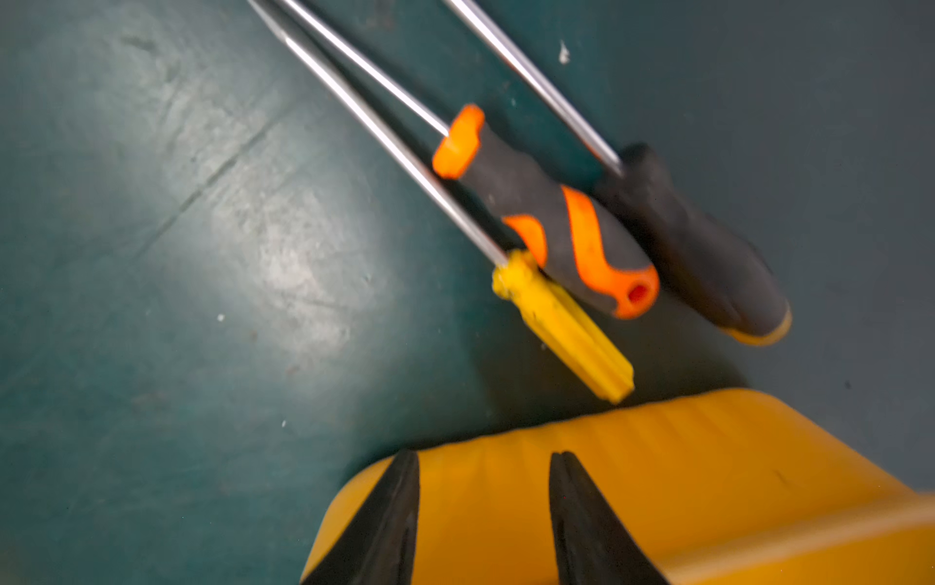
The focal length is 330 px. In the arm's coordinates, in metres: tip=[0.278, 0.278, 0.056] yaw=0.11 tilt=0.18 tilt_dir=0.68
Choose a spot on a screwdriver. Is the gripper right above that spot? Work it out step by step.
Screwdriver: pixel (712, 266)
Going straight down, the gripper lands at: (463, 369)
Offset right in the picture ≈ 0.082 m
Offset up in the picture ≈ 0.048 m
Picture right, in the arm's axes = (cos(yaw), sin(yaw)) = (cos(0.11), sin(0.11)) = (0.994, 0.110)
Picture up, in the arm's axes = (-sin(yaw), cos(yaw)) = (-0.110, 0.994)
Move = offset right × picture right + offset up × picture up = 0.082 × (0.994, 0.110) + 0.048 × (-0.110, 0.994) = (0.076, 0.057) m
New position = tip + move = (0.278, 0.278) + (0.076, 0.057) = (0.354, 0.335) m
Distance to move = √(0.076² + 0.057²) = 0.095 m
Lined up (within 0.02 m)? 0.095 ≥ 0.02, so no
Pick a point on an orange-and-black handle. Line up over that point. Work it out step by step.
Orange-and-black handle: pixel (586, 250)
Going straight down, the gripper lands at: (463, 369)
Offset right in the picture ≈ 0.033 m
Offset up in the picture ≈ 0.056 m
Picture right, in the arm's axes = (cos(yaw), sin(yaw)) = (cos(0.11), sin(0.11)) = (0.994, 0.110)
Picture up, in the arm's axes = (-sin(yaw), cos(yaw)) = (-0.110, 0.994)
Move = offset right × picture right + offset up × picture up = 0.033 × (0.994, 0.110) + 0.056 × (-0.110, 0.994) = (0.027, 0.059) m
New position = tip + move = (0.278, 0.278) + (0.027, 0.059) = (0.305, 0.337) m
Distance to move = √(0.027² + 0.059²) = 0.065 m
Lined up to begin with (within 0.02 m)? 0.065 ≥ 0.02, so no
